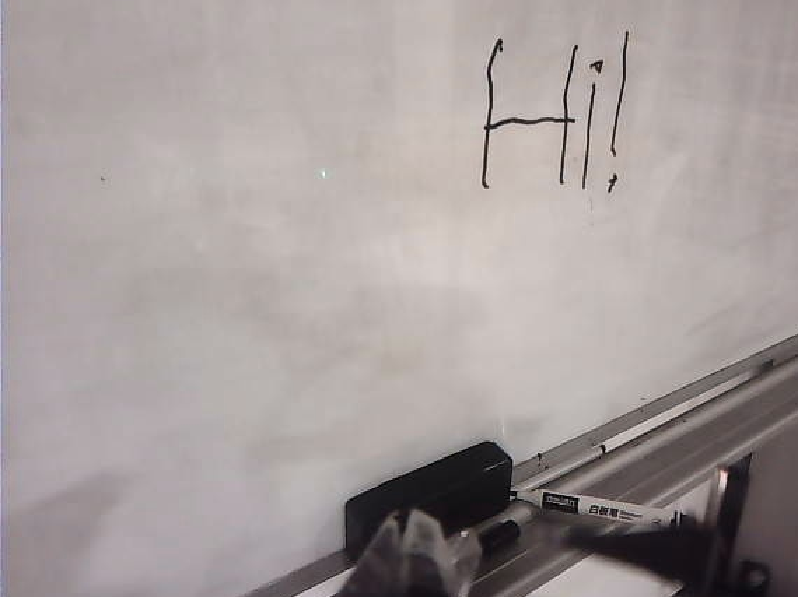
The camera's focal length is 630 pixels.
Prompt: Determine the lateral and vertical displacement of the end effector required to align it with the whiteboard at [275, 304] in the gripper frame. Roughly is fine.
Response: 9 cm to the left, 9 cm down

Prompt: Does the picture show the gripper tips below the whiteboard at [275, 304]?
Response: yes

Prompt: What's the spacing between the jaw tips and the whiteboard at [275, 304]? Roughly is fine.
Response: 27 cm

